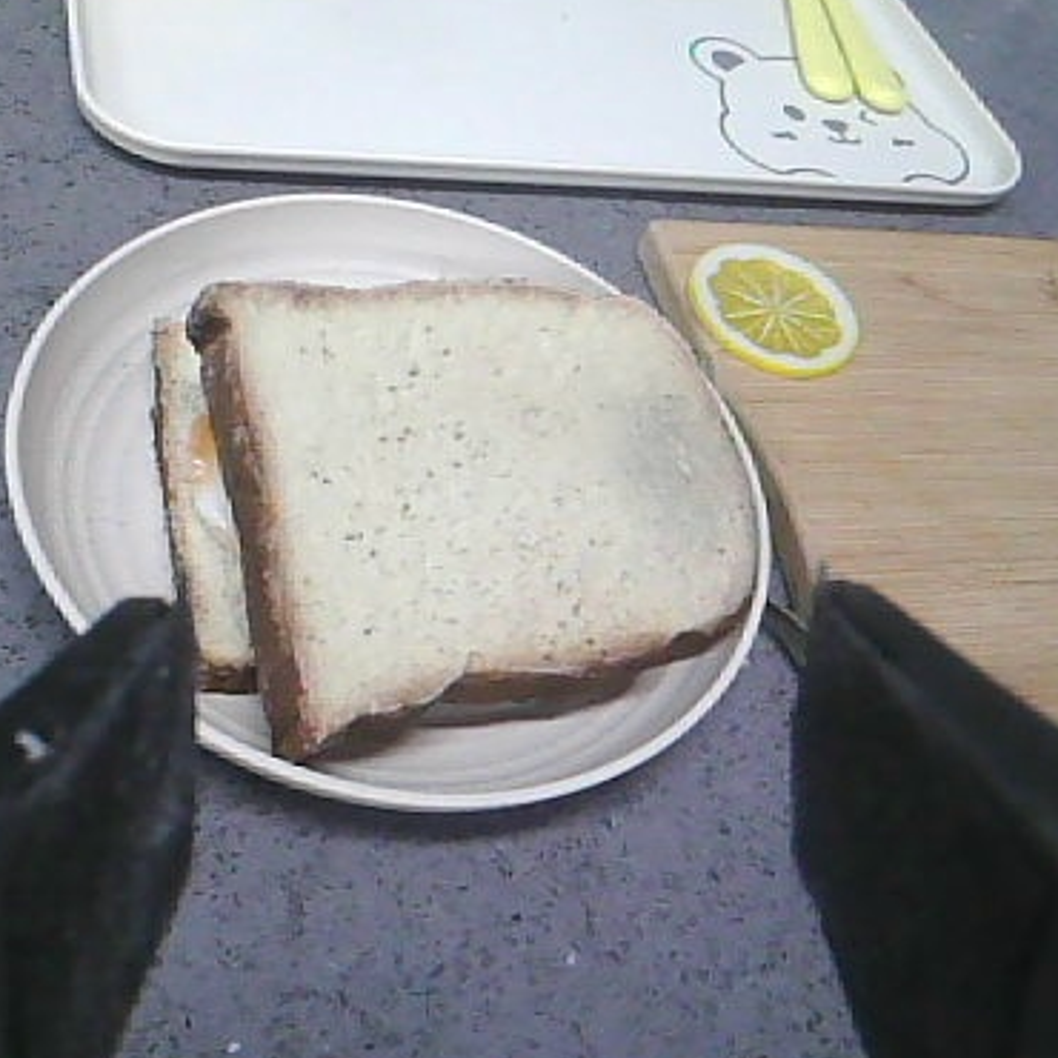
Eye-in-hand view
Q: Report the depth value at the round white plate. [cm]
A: 36.0 cm or so.
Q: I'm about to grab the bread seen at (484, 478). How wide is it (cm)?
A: It measures about 10.1 cm.
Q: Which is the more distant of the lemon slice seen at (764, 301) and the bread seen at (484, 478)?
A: That's the lemon slice.
